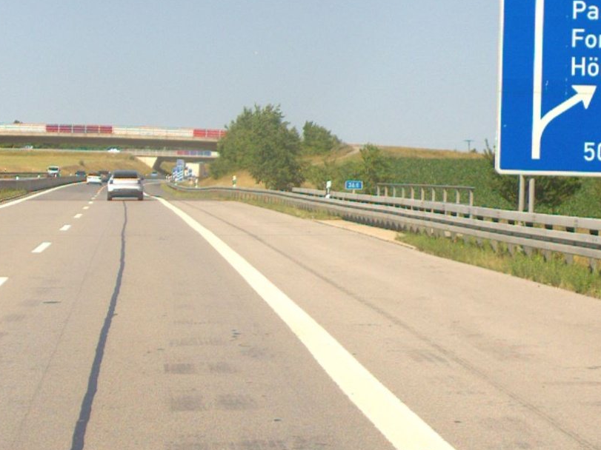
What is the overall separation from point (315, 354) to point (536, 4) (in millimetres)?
29195

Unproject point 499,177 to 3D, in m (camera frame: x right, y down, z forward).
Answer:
(3.89, -0.93, 50.09)

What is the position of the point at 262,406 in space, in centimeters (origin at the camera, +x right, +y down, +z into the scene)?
(-25, 120, 1695)

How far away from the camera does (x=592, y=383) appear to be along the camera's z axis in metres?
19.0

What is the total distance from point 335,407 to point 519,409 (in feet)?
4.01

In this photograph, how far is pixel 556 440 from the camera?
14898 millimetres

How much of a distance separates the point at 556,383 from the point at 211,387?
2.60m

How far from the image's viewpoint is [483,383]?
749 inches

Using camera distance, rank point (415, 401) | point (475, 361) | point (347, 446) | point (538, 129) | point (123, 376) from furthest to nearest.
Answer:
1. point (538, 129)
2. point (475, 361)
3. point (123, 376)
4. point (415, 401)
5. point (347, 446)

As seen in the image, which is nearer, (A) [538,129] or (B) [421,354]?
(B) [421,354]

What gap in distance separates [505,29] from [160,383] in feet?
105

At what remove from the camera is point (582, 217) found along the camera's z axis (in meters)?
38.9

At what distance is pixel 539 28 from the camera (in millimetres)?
50091

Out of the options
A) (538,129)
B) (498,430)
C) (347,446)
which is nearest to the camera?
(347,446)

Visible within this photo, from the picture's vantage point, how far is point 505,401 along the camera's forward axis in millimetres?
17454

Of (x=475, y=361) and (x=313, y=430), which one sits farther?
(x=475, y=361)

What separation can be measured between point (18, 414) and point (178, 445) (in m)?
2.17

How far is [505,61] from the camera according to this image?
49.9 metres

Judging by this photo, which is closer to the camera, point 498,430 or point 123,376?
point 498,430

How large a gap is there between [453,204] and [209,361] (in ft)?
115

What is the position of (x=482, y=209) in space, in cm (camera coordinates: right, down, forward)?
(363, -30, 5088)

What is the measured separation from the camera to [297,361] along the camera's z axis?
20.8 meters

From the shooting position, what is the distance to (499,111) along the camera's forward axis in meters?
50.2
